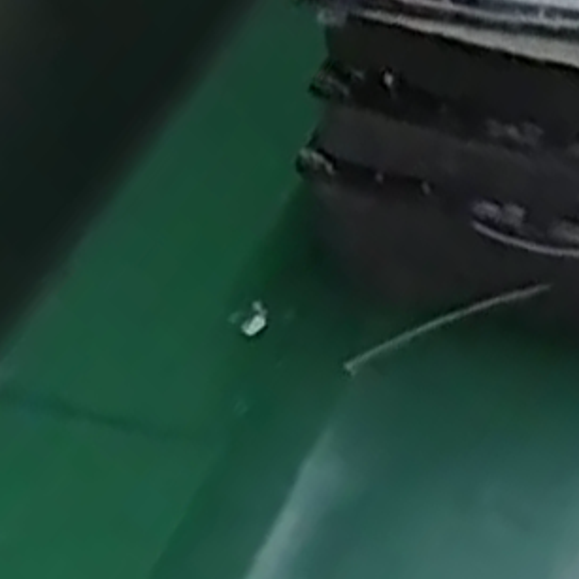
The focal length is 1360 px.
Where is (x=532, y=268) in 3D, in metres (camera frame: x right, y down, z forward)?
(0.099, -0.009, 0.549)

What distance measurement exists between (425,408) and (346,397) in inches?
1.40

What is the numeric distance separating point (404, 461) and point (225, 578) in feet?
0.28

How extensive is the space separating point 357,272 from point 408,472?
97 mm

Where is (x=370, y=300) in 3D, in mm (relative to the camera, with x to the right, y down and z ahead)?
(36, 5, 599)

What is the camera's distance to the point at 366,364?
0.58 meters

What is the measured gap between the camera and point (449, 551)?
0.52 metres

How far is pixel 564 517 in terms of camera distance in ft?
1.71

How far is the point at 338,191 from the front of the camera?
1.895 feet

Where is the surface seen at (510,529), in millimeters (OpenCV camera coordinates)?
(86, 94, 521)

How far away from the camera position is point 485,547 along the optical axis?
1.695ft

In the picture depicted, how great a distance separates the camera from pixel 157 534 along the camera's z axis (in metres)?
0.56

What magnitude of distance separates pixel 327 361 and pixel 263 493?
0.243 feet

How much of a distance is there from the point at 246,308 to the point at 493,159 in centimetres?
14.4

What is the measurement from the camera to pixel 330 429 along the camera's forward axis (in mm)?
571

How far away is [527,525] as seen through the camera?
52.2 centimetres

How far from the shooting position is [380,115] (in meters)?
0.56
